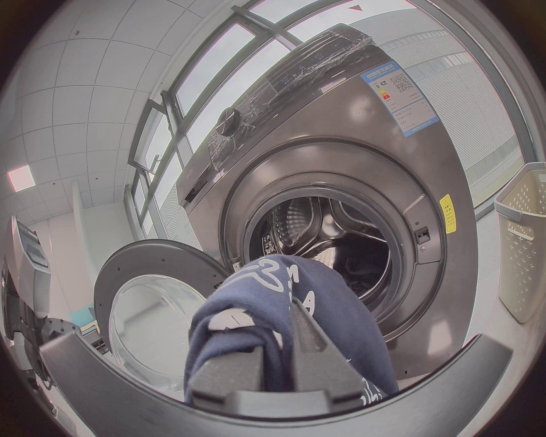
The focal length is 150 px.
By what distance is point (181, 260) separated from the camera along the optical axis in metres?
0.31

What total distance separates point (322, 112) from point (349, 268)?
39.8cm

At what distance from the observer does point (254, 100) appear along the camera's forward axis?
9.01 inches

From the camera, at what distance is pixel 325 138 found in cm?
19.8

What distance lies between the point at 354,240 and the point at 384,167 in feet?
1.16

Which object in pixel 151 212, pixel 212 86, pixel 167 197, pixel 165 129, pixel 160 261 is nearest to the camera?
pixel 160 261

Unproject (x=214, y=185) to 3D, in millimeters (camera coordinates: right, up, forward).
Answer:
(-139, 77, 331)

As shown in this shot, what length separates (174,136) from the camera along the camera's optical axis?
1388mm

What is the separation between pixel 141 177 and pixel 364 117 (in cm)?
324.4

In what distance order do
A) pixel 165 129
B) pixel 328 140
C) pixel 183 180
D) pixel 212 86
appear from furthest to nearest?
pixel 165 129, pixel 212 86, pixel 183 180, pixel 328 140

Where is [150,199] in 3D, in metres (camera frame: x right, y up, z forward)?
(-2.271, 0.355, 2.240)

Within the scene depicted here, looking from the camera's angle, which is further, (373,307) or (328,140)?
(373,307)

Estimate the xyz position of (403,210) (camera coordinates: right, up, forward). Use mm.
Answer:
(187, 10, 171)

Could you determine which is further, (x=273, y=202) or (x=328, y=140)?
(x=273, y=202)

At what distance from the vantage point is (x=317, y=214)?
1.678 feet

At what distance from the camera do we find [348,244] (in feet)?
1.57

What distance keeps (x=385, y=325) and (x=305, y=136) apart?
0.39 m

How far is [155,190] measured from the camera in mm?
2093

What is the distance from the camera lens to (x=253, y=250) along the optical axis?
34.0 cm

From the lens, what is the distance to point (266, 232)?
0.36m

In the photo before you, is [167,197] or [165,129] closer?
[165,129]

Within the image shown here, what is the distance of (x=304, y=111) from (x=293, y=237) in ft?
1.49

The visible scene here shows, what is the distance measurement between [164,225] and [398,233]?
9.776 feet
